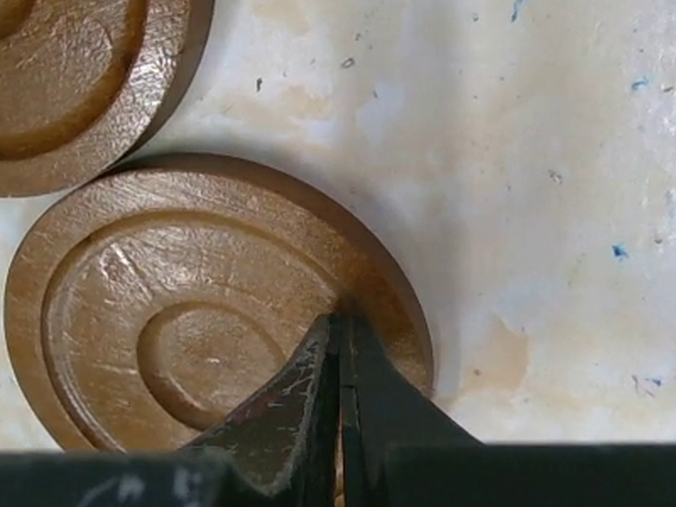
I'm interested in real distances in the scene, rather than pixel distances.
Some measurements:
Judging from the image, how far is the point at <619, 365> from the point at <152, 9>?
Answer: 5.0 inches
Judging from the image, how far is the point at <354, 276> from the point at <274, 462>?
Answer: 3.0 inches
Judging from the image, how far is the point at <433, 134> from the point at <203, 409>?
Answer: 3.8 inches
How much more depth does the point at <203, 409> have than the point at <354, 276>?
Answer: 1.3 inches
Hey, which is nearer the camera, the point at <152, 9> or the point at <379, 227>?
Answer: The point at <152, 9>
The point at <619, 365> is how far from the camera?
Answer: 5.9 inches
